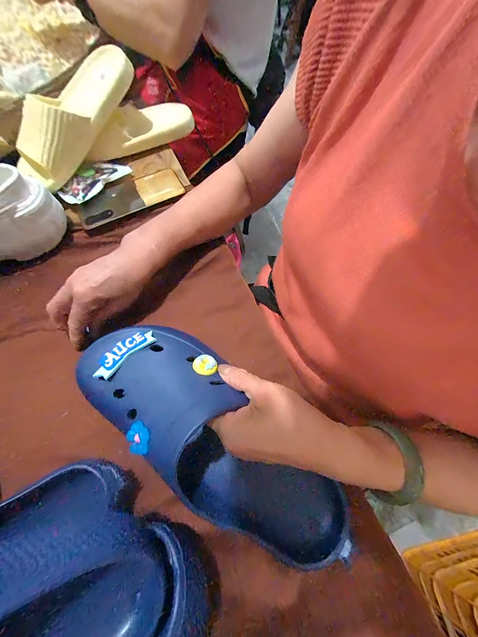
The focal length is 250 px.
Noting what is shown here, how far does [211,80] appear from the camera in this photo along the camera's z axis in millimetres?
507

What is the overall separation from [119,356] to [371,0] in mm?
322

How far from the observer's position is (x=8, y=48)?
0.45 m

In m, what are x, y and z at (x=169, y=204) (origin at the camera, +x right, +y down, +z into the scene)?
(-0.109, -0.177, 0.389)

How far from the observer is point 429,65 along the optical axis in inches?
5.58

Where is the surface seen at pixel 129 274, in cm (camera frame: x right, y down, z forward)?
(-12.3, -4.9, 27.8)

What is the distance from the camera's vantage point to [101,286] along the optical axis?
26.6 cm

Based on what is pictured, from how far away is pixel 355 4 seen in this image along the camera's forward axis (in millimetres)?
162

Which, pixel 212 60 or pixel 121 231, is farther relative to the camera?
pixel 212 60

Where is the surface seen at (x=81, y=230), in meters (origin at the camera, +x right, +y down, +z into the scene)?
(-0.236, -0.132, 0.374)

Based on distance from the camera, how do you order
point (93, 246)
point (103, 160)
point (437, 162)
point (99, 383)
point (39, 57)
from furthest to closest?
point (39, 57) → point (103, 160) → point (93, 246) → point (99, 383) → point (437, 162)

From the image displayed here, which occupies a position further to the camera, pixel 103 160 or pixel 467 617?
pixel 467 617

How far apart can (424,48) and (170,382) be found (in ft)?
0.95

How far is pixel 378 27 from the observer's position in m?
0.15

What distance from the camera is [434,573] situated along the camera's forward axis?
0.62 m

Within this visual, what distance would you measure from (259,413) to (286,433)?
2.4 cm

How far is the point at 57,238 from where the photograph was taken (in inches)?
13.84

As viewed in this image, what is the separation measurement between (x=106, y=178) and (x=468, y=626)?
1.10 metres

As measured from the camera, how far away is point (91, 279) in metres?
0.27

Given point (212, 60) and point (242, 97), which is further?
point (242, 97)

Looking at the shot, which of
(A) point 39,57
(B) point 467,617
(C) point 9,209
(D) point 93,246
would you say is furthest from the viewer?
(B) point 467,617

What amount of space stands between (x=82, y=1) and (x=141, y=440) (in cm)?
70.1

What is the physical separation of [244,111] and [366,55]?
59.0cm
